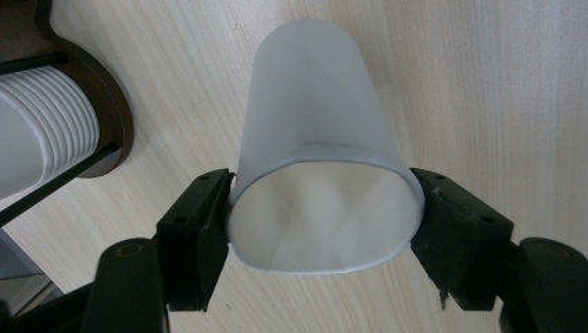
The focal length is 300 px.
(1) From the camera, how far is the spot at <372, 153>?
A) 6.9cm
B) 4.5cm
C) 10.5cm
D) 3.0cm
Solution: A
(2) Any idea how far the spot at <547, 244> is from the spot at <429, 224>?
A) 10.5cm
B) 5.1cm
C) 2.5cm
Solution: C
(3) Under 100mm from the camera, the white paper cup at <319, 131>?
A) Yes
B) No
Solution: A
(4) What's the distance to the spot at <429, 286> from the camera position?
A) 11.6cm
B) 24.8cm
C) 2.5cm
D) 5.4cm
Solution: B
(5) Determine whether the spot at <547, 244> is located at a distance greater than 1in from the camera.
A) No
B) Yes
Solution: B
